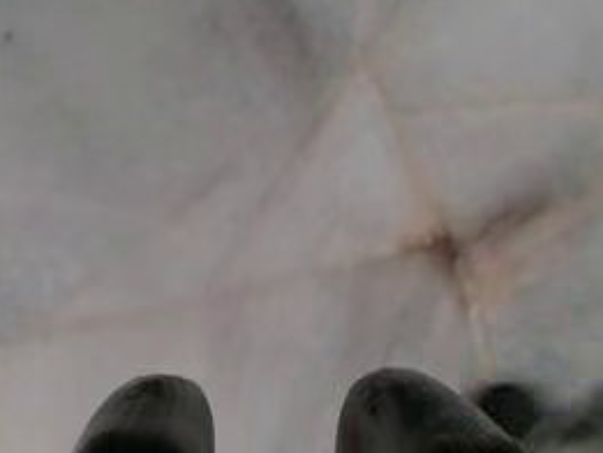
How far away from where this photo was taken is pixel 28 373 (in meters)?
0.698

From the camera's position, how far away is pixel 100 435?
0.263 ft

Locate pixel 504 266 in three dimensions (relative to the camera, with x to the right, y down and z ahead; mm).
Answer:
(141, 30, 681)

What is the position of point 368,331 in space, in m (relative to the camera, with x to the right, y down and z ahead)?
(0.047, 0.076, 0.682)

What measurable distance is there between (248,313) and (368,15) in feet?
0.768

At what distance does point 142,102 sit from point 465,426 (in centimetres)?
66.8

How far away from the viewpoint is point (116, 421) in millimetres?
82

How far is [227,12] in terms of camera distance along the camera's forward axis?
0.731 m

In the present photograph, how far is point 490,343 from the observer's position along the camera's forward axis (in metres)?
0.673

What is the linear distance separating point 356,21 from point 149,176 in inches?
7.45

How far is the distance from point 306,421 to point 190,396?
596mm

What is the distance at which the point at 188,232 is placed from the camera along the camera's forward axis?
705 millimetres

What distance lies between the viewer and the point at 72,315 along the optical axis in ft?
2.302

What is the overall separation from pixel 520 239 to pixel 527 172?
0.047 meters

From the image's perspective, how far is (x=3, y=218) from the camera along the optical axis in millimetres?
721

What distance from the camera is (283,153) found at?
709 mm

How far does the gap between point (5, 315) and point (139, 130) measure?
0.570ft

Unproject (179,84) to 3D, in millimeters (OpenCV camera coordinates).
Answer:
(-93, -105, 725)
